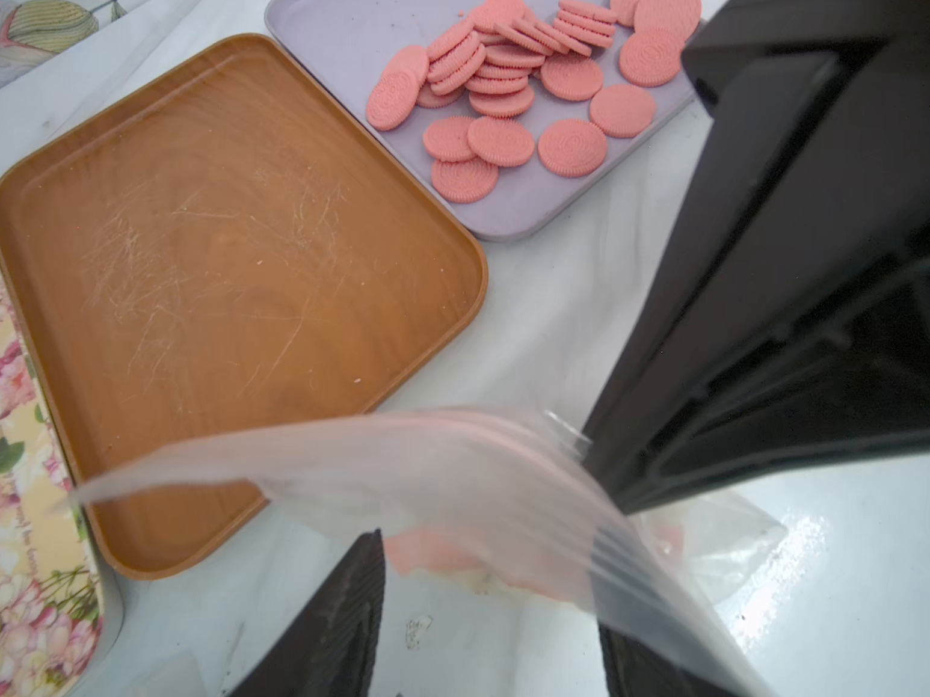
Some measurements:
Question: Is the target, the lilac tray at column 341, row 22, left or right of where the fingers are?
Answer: left

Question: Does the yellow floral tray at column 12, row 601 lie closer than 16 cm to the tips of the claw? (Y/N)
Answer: N

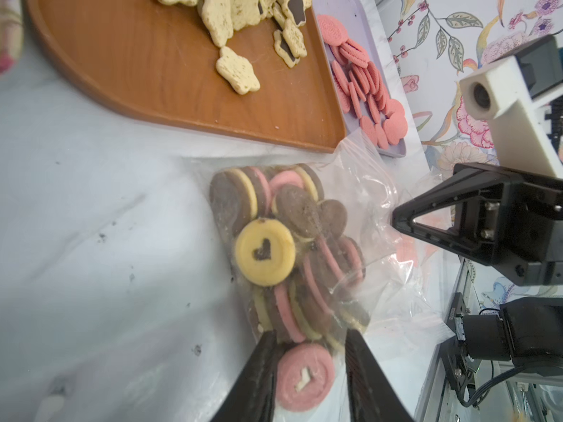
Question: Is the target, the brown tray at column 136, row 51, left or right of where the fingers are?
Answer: left

